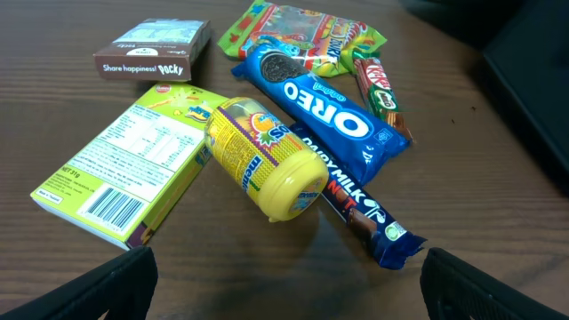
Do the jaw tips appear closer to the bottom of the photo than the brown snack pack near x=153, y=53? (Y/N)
Y

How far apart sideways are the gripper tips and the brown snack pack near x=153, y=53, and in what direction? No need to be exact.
left: 11 centimeters

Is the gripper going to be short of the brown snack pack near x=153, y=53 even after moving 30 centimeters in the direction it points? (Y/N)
N

